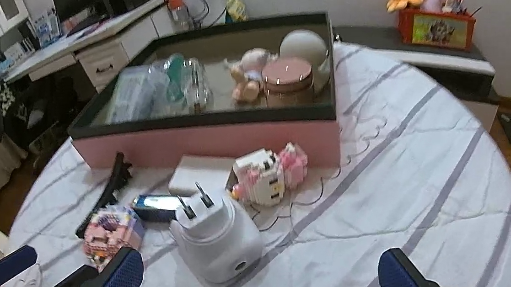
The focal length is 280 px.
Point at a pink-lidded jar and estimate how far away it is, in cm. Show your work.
Pixel: (287, 77)
Opposite edges: (264, 84), (313, 78)
Size in pixels = sqrt((313 - 264)**2 + (84 - 78)**2) = 49 px
Actual size ~ 4.2 cm
Depth = focal length * actual size / size in pixels = 280 * 4.2 / 49 = 24.0 cm
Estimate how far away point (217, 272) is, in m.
0.164
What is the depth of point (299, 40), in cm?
25.0
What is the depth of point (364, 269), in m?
0.158
